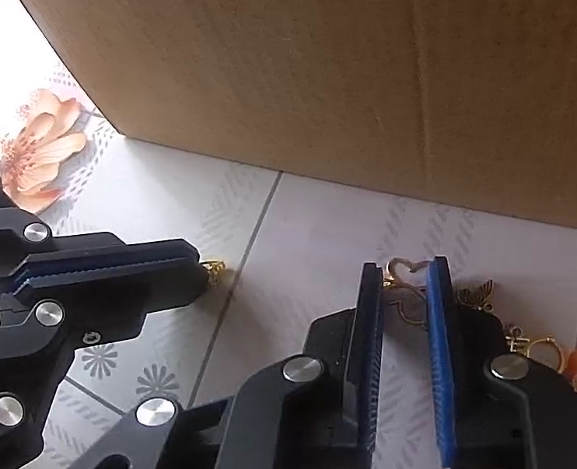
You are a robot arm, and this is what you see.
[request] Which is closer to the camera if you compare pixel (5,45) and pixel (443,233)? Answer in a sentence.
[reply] From the camera's viewpoint, the closer of pixel (5,45) and pixel (443,233) is pixel (443,233).
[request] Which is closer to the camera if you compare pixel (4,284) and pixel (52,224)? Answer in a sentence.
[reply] From the camera's viewpoint, the closer of pixel (4,284) and pixel (52,224) is pixel (4,284).
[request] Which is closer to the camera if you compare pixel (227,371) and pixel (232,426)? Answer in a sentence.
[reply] From the camera's viewpoint, the closer of pixel (227,371) and pixel (232,426) is pixel (232,426).
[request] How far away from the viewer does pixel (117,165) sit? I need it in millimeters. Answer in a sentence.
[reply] In camera coordinates, pixel (117,165) has a depth of 164 mm.
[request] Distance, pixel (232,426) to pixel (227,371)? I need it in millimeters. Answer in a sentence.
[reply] The straight-line distance between pixel (232,426) and pixel (227,371) is 55 mm.
